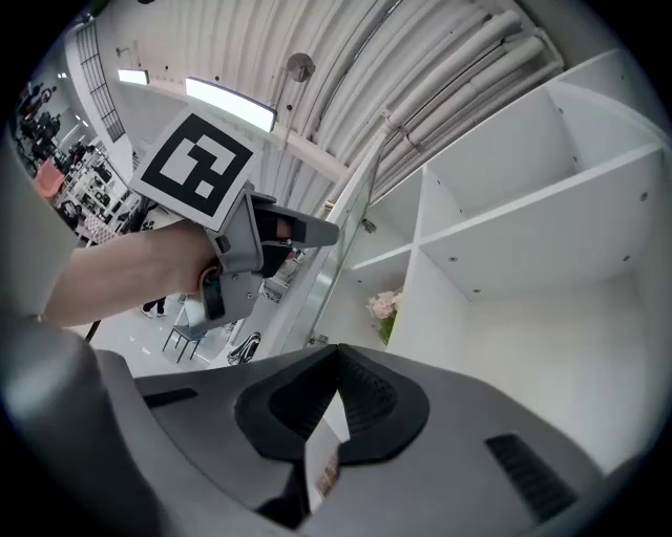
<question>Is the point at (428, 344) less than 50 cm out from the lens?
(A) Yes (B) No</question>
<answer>(A) Yes</answer>
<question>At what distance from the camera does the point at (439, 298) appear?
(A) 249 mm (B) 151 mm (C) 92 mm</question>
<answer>(A) 249 mm</answer>
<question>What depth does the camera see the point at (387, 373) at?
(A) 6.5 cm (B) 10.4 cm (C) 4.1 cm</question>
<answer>(A) 6.5 cm</answer>
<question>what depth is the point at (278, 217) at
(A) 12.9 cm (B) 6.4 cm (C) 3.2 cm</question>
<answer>(A) 12.9 cm</answer>
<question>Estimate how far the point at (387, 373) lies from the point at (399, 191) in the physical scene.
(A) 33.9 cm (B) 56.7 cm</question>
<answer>(B) 56.7 cm</answer>
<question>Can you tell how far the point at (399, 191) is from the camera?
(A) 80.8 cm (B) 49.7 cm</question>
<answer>(B) 49.7 cm</answer>
